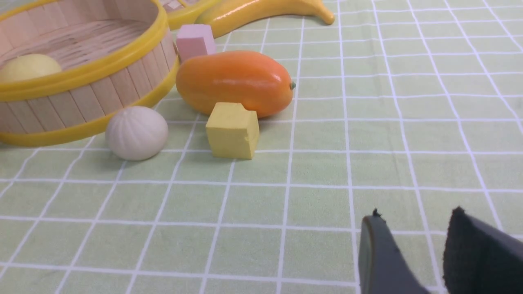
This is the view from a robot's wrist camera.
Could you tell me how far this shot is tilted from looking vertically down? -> 47°
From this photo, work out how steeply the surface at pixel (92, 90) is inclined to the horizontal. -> 87°
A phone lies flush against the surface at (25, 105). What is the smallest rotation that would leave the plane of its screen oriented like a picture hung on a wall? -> 0°
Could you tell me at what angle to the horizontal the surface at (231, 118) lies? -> 1°
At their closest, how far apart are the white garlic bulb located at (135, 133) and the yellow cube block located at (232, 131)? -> 44 millimeters
